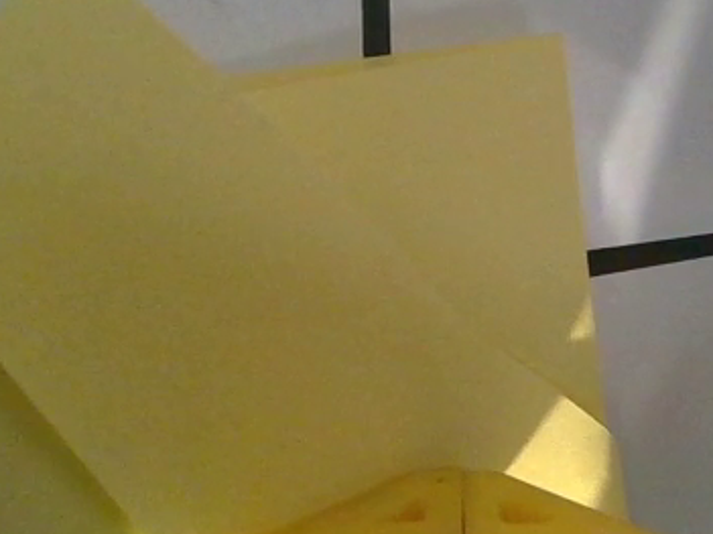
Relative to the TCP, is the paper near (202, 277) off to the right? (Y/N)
N

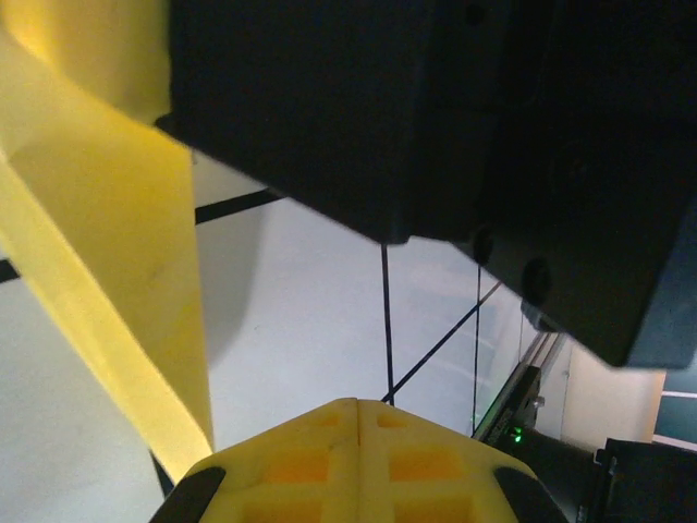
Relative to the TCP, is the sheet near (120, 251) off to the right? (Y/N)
N

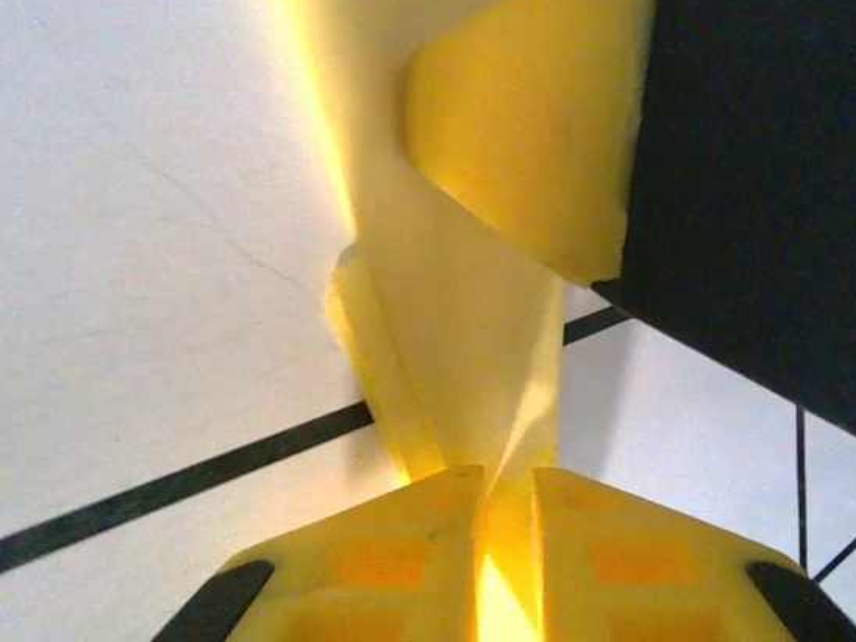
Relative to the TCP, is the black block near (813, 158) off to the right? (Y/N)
Y

